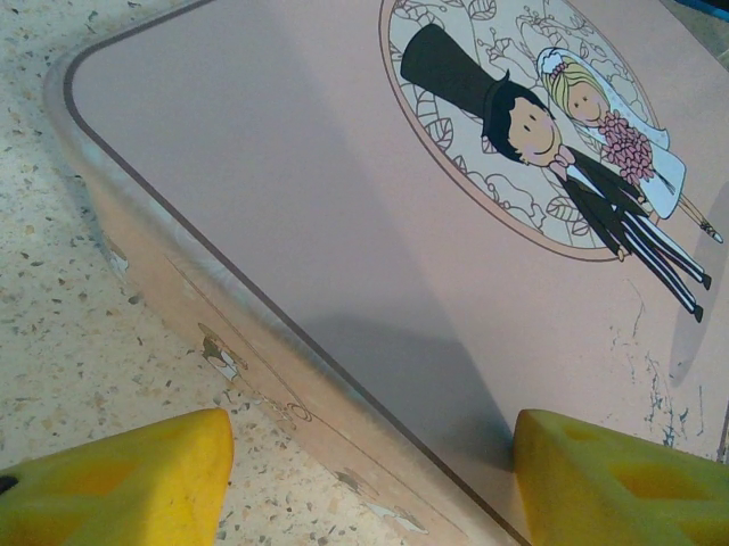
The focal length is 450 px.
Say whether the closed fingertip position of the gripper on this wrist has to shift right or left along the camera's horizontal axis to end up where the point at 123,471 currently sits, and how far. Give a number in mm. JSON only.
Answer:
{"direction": "left", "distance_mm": 39}

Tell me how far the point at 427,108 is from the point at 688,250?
101 mm

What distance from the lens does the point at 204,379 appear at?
0.503 ft

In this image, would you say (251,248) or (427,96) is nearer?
(251,248)

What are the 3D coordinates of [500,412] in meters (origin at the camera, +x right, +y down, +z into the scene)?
(0.030, 0.030, 0.096)

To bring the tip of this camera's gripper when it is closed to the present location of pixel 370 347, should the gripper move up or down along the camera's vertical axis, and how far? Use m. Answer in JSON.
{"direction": "up", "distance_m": 0.019}

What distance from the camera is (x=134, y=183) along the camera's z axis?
8.3 centimetres

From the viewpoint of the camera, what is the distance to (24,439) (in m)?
0.129

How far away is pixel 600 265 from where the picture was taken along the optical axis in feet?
0.411

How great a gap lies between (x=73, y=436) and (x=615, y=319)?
0.162 metres

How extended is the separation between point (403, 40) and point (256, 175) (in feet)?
0.213

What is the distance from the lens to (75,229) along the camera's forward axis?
154 mm

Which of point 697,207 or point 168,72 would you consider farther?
point 697,207

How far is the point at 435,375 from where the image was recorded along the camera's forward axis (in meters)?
0.093

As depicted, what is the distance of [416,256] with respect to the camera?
4.01 inches

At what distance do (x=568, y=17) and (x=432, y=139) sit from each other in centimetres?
10.2

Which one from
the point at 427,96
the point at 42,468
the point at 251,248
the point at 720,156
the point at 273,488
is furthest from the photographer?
the point at 720,156

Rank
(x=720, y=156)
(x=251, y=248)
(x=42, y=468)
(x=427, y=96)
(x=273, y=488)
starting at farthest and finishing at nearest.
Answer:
(x=720, y=156), (x=273, y=488), (x=427, y=96), (x=251, y=248), (x=42, y=468)

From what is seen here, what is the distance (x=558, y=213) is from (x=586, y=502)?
0.083 meters

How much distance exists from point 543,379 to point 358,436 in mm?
45

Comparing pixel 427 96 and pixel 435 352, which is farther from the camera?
pixel 427 96

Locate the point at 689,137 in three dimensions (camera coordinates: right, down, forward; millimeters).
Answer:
(129, -54, 174)

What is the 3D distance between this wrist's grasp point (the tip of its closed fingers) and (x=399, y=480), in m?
0.018

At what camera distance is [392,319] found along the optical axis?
0.094 meters

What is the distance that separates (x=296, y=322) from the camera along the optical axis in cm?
8.6

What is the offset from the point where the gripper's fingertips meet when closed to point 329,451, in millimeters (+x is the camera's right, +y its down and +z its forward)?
(-11, 18, 36)

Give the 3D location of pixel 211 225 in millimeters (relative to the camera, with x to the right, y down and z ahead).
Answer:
(-30, -9, 86)
